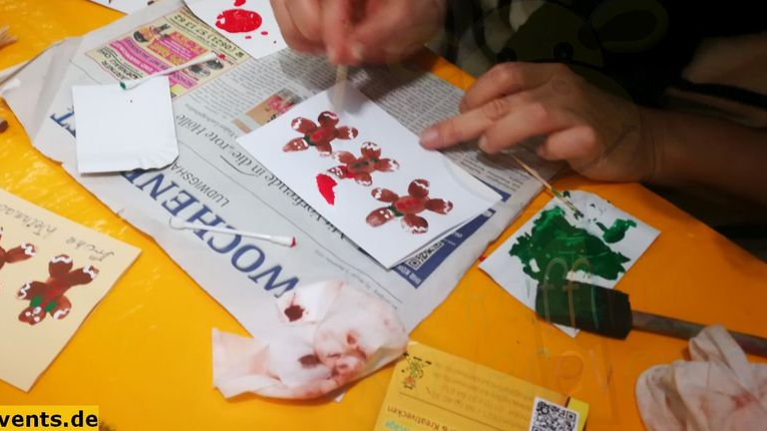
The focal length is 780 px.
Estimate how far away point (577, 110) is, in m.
0.54
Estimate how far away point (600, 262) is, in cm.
50.9
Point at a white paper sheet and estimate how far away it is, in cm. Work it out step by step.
Position in the image: (369, 175)
Endpoints: (265, 125), (463, 222)
Apparent span = sqrt((463 - 265)^2 + (222 - 125)^2) = 220 px
True span: about 15.4 cm
Distance from the camera = focal length * true span / apparent span = 780 * 15.4 / 220 = 54.6 cm
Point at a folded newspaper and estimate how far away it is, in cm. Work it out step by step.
Position in the image: (236, 171)
Endpoints: (3, 71), (476, 256)
Apparent span = sqrt((476 - 3)^2 + (256 - 71)^2) = 508 px
True span: about 35.6 cm
Distance from the camera = focal length * true span / apparent span = 780 * 35.6 / 508 = 54.7 cm
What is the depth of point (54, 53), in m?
0.61
